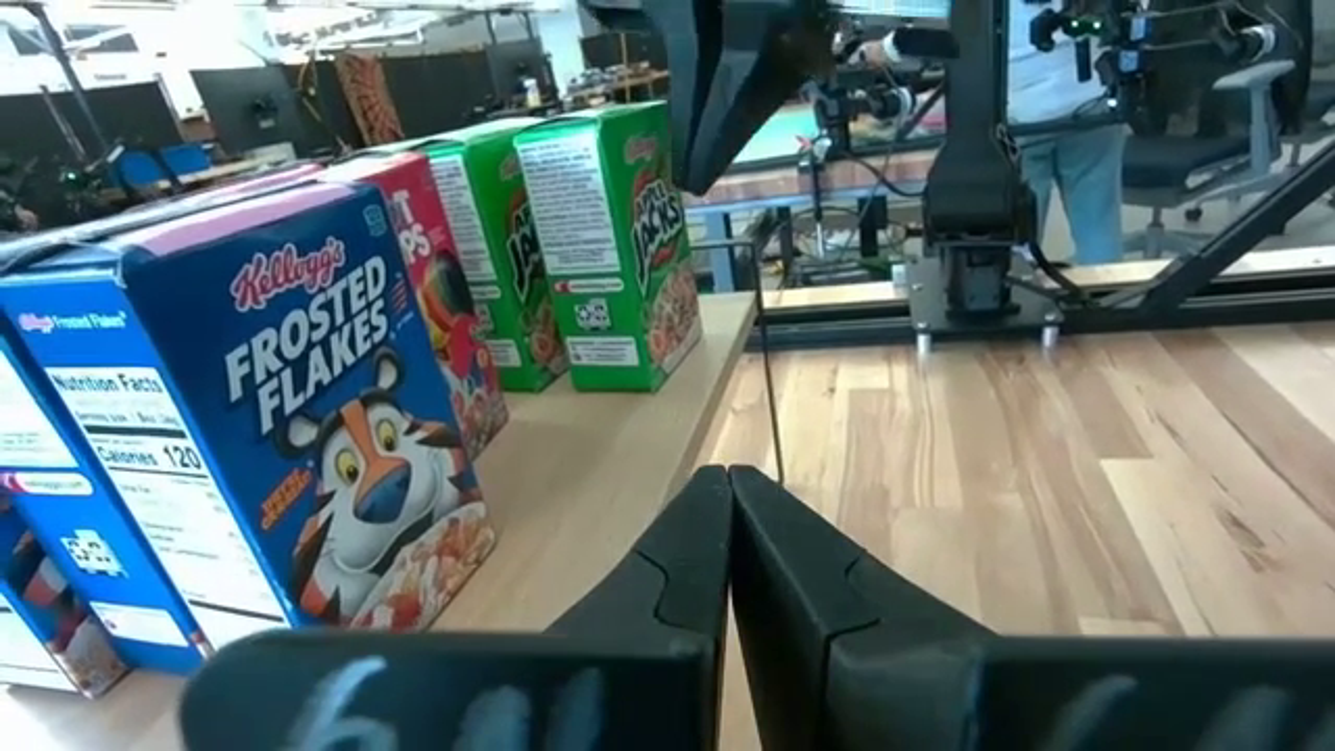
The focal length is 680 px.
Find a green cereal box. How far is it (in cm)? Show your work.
Position in the image: (595, 155)
Endpoints: (588, 111), (637, 388)
Apparent span = √((637 - 588)² + (388 - 111)²) = 281 px
True span ≈ 12.0 cm
Depth = focal length × true span / apparent span = 680 × 12.0 / 281 = 29.0 cm
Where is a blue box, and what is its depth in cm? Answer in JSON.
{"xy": [224, 332], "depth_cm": 14.1}
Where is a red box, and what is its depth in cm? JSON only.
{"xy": [397, 174], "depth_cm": 24.6}
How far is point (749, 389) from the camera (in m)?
0.630
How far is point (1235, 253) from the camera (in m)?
0.549
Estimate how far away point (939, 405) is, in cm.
54.3
